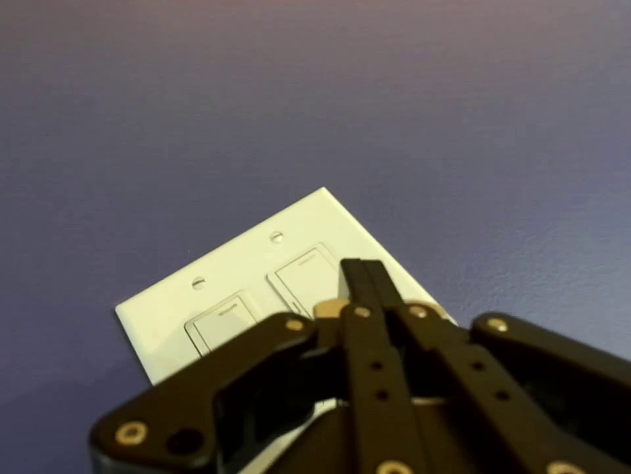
What's the camera depth reading for the plate at (x=240, y=259)? A rough figure will do. Tell me briefly. -> I'd say 9 inches.
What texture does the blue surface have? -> Smooth and plain, with a slight sheen.
So is the point at (x=393, y=388) further from the camera than 5.3 inches, would you say? -> No.
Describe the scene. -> A dark gripper with brass-coloured fasteners reaches in from the bottom of the view. Behind it, a white double switch plate sits tilted against a plain blue-purple surface, partly hidden by the gripper.
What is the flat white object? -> It is a wall plate with two rocker-style light switches.
